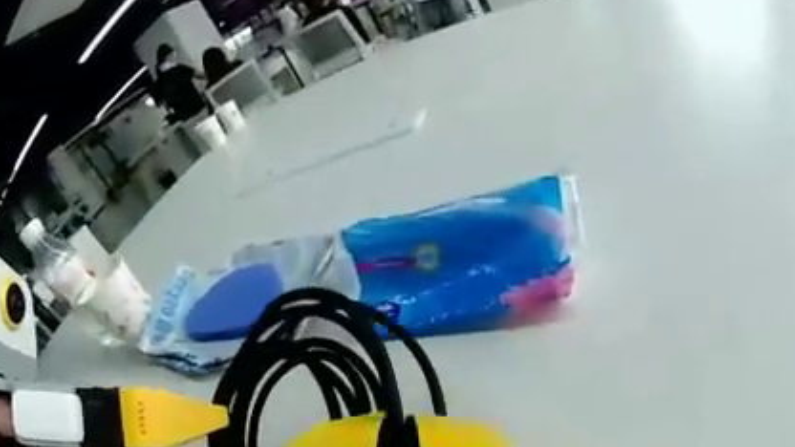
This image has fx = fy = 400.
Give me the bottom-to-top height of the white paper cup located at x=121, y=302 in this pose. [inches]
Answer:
approx. 3.0 in
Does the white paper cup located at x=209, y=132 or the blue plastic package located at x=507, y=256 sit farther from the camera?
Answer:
the white paper cup
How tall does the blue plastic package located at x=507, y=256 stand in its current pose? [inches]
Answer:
approx. 1.5 in
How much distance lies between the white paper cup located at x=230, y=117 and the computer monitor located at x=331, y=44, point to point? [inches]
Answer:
approx. 65.0 in
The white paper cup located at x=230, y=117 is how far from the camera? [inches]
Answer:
approx. 42.0 in
